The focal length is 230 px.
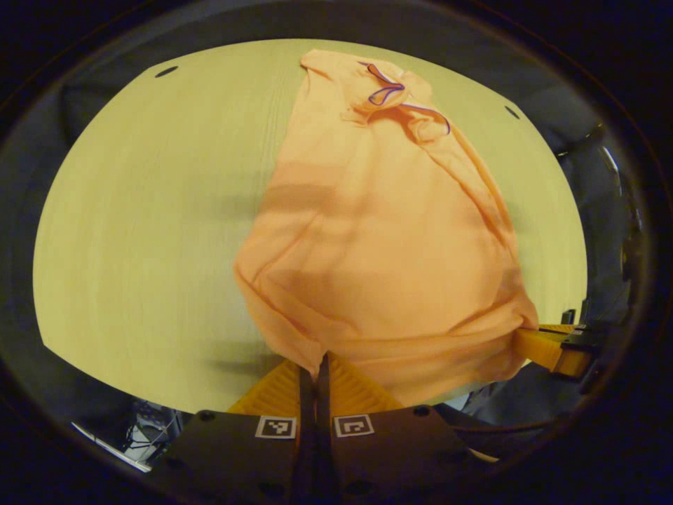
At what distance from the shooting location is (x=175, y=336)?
182 mm

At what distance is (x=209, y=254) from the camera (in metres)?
0.203

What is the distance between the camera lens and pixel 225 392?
0.595 ft

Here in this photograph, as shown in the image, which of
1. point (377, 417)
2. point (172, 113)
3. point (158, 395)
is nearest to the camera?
point (377, 417)

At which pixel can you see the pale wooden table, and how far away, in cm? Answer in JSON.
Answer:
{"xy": [144, 231], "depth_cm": 19.6}

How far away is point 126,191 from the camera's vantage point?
20.1 cm

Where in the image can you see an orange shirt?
[381,238]

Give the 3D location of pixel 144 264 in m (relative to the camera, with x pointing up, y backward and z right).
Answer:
(-0.014, -0.189, -0.221)

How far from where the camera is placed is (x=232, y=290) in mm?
202

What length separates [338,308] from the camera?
0.209m

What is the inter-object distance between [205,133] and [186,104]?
11.8 centimetres

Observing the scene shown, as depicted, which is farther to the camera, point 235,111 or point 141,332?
point 235,111

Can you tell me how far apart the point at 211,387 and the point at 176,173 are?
0.992ft

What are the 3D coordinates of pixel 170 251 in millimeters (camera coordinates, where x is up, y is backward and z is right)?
(2, -196, -181)

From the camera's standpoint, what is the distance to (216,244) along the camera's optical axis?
0.207 m

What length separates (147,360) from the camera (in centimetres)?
16.6

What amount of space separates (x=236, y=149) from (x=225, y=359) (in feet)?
0.918

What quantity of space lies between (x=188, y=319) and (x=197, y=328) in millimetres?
15

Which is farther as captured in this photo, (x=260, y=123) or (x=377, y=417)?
(x=260, y=123)
